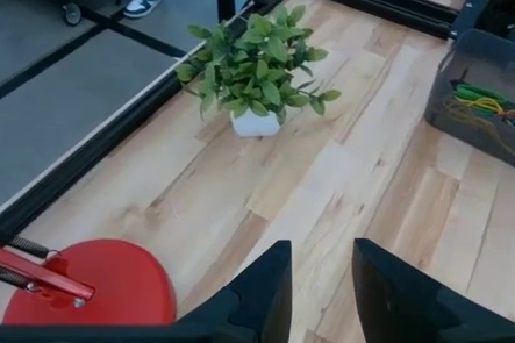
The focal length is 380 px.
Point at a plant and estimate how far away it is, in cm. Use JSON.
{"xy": [244, 64], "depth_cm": 38.6}
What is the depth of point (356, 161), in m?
0.49
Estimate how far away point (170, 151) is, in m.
0.48
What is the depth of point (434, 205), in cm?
45.9
